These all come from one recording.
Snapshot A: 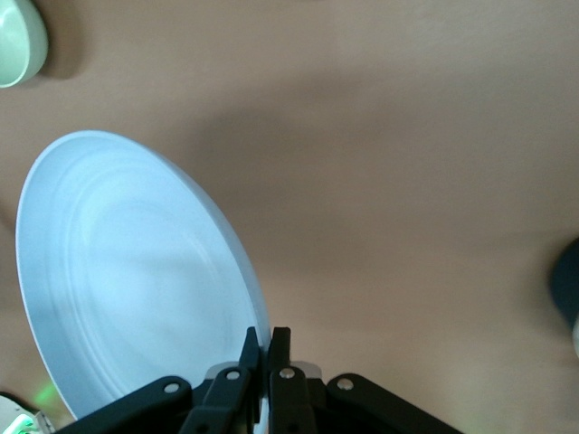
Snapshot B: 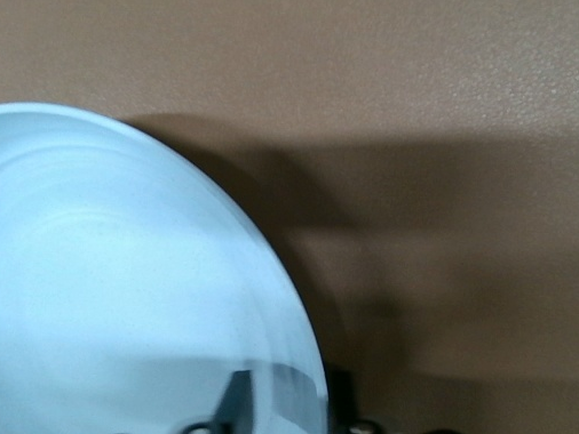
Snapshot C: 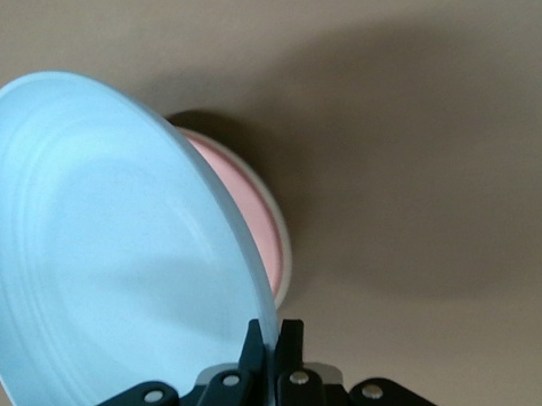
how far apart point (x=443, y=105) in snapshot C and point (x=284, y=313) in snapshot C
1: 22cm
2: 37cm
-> 1: 22cm
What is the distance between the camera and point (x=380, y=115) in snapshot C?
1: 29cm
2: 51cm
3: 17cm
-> 1: 29cm
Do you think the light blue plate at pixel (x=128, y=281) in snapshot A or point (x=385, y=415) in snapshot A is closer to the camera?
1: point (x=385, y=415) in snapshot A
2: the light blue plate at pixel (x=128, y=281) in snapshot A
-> 1: point (x=385, y=415) in snapshot A
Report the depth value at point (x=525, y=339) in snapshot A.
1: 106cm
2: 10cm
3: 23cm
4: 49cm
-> 4: 49cm
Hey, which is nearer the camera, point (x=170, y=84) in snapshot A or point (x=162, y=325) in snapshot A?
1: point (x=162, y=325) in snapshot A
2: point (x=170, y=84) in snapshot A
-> 1: point (x=162, y=325) in snapshot A
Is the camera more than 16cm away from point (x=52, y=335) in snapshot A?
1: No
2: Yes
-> 2: Yes
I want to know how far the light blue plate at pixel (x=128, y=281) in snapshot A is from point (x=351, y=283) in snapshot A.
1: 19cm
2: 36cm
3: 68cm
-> 2: 36cm
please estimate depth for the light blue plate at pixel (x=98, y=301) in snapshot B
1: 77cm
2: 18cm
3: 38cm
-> 2: 18cm
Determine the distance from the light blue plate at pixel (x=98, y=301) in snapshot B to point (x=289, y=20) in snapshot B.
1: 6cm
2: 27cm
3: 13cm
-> 3: 13cm
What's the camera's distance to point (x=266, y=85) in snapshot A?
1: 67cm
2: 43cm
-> 2: 43cm
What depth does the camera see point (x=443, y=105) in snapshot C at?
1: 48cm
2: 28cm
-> 2: 28cm
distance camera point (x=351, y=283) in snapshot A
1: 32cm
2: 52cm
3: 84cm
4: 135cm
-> 2: 52cm
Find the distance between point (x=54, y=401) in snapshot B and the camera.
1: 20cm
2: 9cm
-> 1: 20cm
